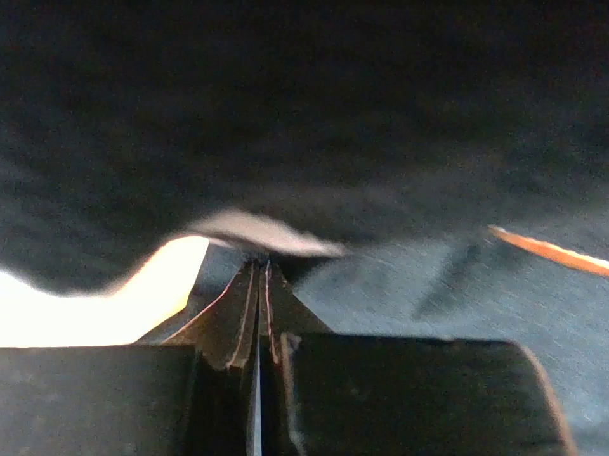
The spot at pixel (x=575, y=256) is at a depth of 13.7 cm.
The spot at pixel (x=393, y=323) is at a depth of 15.3 cm.
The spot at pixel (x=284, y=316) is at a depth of 9.4 cm.
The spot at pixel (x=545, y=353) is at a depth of 15.1 cm.
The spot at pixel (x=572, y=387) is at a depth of 15.4 cm.
